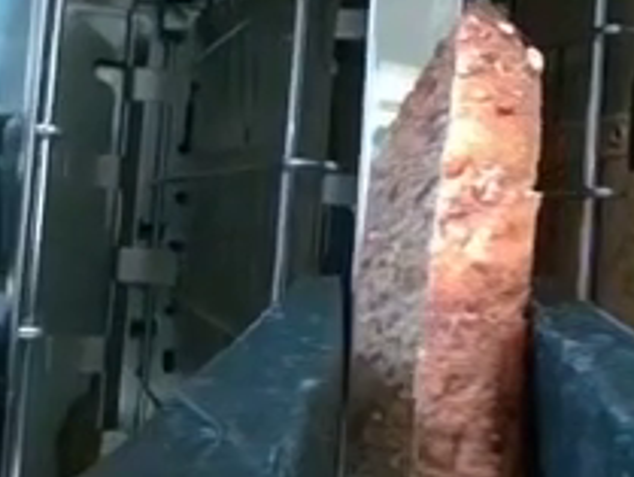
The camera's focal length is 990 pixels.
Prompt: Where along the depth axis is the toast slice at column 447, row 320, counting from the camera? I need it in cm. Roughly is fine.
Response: ~10 cm

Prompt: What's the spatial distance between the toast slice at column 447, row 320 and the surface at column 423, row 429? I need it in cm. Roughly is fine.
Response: ~1 cm

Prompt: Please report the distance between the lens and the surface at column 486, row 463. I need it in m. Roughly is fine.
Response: ~0.10 m

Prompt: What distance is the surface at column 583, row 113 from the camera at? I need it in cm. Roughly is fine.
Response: ~15 cm

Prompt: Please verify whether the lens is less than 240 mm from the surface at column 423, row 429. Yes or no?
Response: yes

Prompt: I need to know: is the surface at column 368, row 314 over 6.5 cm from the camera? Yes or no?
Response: yes

